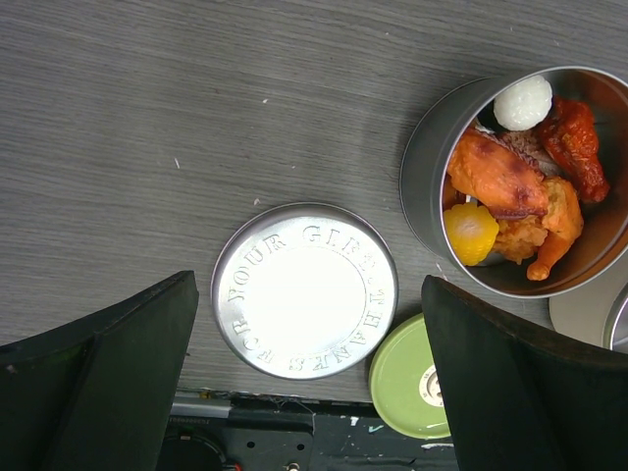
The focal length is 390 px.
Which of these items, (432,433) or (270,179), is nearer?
(270,179)

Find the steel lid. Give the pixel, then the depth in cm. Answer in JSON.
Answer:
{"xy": [305, 290], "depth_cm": 26.6}

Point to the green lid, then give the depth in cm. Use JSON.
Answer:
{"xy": [412, 378], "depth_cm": 30.0}

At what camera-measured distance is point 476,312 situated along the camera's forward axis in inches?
4.05

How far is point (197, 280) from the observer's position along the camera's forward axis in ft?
0.882

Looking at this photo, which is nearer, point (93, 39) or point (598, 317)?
point (93, 39)

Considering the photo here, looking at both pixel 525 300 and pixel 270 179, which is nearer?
pixel 270 179

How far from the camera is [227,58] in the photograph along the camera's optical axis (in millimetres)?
234

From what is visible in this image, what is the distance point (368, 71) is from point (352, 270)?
5.18 inches

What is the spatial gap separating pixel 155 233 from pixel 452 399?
0.211m

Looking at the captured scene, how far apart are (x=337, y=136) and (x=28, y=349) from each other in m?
0.214

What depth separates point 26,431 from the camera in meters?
0.062

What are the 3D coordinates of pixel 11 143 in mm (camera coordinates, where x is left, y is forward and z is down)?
(184, 231, -57)

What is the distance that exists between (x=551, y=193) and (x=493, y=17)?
121 mm

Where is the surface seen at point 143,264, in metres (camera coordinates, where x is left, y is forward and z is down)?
(0.116, 0.261, 0.019)

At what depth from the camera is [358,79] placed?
247 millimetres

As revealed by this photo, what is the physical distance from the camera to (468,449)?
105 millimetres

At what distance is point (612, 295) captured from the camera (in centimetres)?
25.6

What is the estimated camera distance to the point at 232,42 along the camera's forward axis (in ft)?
0.760
